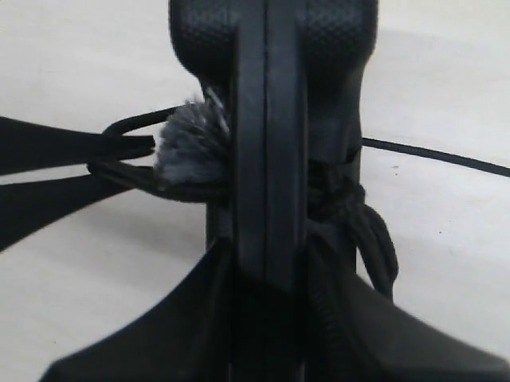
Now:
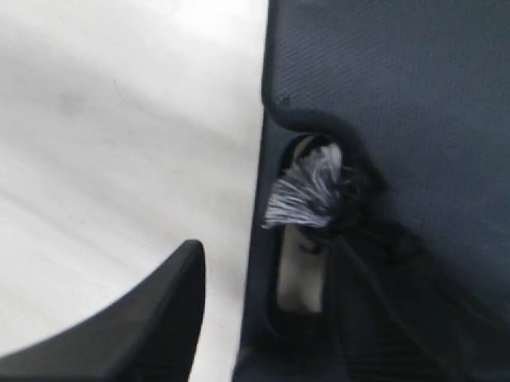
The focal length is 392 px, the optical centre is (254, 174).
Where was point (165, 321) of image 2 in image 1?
on the gripper
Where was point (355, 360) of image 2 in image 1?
on the gripper
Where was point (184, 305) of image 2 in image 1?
on the gripper
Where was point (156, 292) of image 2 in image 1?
on the gripper
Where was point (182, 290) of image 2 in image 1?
on the gripper
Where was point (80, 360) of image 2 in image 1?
on the gripper
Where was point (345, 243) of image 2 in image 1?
on the gripper
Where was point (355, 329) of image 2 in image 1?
on the gripper
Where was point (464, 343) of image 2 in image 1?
on the gripper
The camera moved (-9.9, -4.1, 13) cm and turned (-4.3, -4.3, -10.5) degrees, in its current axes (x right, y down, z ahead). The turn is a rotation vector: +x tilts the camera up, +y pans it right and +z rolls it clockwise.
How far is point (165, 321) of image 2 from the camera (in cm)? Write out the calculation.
Same point in image 1: it moves with the camera, so can't triangulate
Depth ≈ 7.6 cm
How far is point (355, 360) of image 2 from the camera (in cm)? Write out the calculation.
Same point in image 1: it moves with the camera, so can't triangulate
Depth ≈ 9.6 cm
